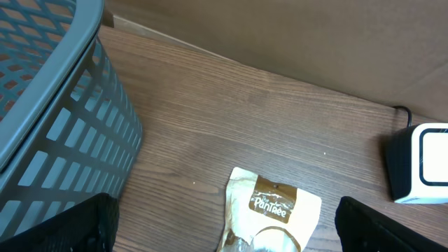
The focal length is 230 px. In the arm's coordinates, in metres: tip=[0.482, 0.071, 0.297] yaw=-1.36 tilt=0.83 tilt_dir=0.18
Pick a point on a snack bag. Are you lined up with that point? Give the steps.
Snack bag: at (273, 210)
Where the gripper would land if it went straight down: (217, 214)
Offset right in the image ≈ 0.087 m
Offset up in the image ≈ 0.005 m
Image right, in the arm's axes = (cos(yaw), sin(yaw)) = (cos(-1.36), sin(-1.36)) = (0.209, -0.978)
Image up, in the arm's axes = (-sin(yaw), cos(yaw)) = (0.978, 0.209)
Move = offset right * image right + offset up * image up = 0.087 * (0.209, -0.978) + 0.005 * (0.978, 0.209) = (0.023, -0.084) m
New position = tip + move = (0.482, 0.071) + (0.023, -0.084) = (0.505, -0.013) m
Distance to move = sqrt(0.023^2 + (-0.084)^2) = 0.087 m
Lined up (within 0.02 m)? 0.087 >= 0.02, so no
